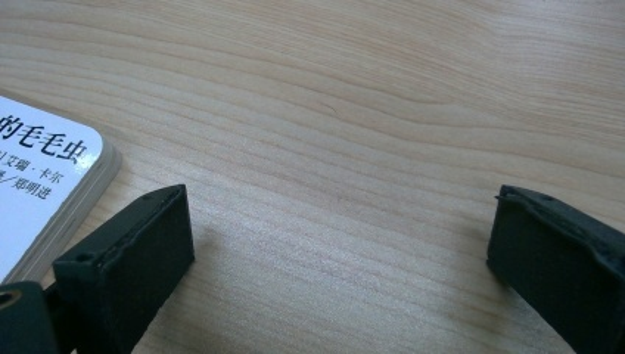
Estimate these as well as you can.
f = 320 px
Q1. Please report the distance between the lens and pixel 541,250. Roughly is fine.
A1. approximately 7 centimetres

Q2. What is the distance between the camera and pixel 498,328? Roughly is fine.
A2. approximately 9 centimetres

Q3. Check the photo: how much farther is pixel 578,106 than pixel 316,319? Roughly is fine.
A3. approximately 3 centimetres

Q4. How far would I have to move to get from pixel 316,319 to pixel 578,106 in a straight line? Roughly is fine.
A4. approximately 13 centimetres

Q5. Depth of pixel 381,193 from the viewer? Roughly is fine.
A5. approximately 11 centimetres

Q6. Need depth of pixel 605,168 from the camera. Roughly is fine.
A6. approximately 11 centimetres

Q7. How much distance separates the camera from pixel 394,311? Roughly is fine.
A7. approximately 9 centimetres

